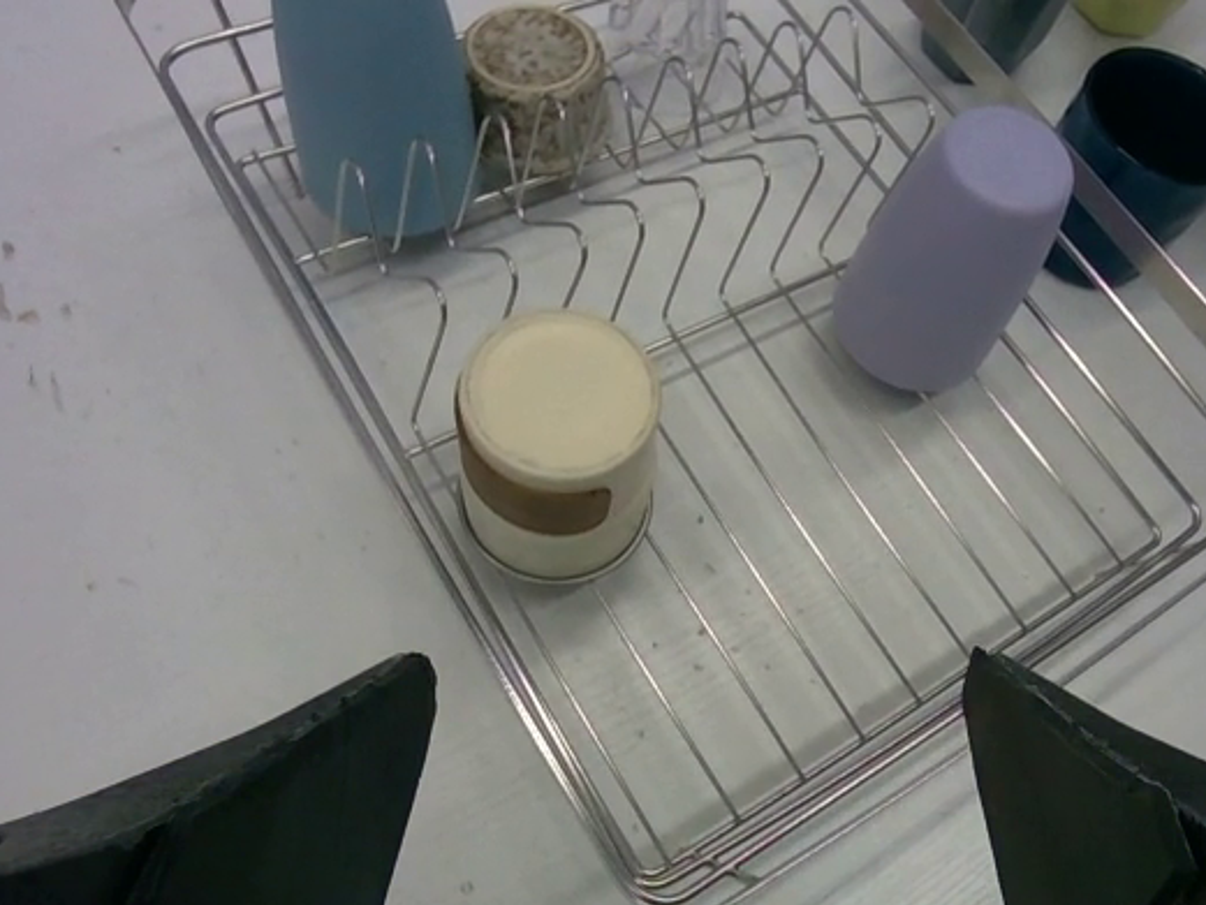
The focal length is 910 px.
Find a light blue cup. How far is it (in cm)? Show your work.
Pixel: (369, 68)
Opposite edges: (293, 127), (468, 95)
Apparent size = sqrt((468 - 293)**2 + (127 - 95)**2) = 178 px
Physical size ~ 7.1 cm
Distance = focal length * physical size / apparent size = 910 * 7.1 / 178 = 36.3 cm
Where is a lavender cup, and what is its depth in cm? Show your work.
Pixel: (945, 265)
Opposite edges: (877, 376), (1032, 118)
Apparent size = sqrt((1032 - 877)**2 + (376 - 118)**2) = 301 px
Physical size ~ 12.2 cm
Distance = focal length * physical size / apparent size = 910 * 12.2 / 301 = 36.9 cm
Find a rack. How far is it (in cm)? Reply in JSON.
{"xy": [730, 700], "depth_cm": 37.7}
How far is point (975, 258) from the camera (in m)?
0.341
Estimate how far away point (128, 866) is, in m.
0.076
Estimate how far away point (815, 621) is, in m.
0.396
